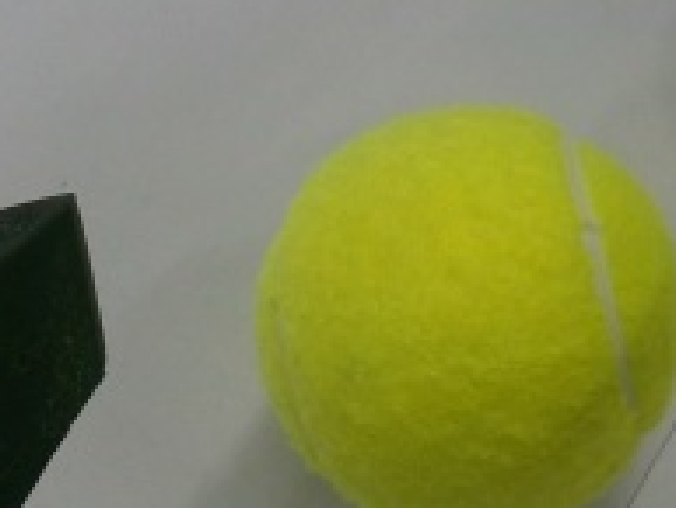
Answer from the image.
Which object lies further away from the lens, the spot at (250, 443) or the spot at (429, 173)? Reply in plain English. From the camera's viewpoint, the farther of the spot at (250, 443) and the spot at (429, 173) is the spot at (250, 443).
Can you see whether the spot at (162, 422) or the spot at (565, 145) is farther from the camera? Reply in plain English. Of the spot at (162, 422) and the spot at (565, 145), the camera is farther from the spot at (162, 422).
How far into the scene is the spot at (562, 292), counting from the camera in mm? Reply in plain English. Relative to the camera, the spot at (562, 292) sits at a depth of 91 millimeters.
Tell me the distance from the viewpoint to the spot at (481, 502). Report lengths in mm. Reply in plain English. The estimated depth of the spot at (481, 502) from the camera is 97 millimeters.
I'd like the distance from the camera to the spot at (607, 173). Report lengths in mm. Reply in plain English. The range from the camera to the spot at (607, 173) is 103 millimeters.
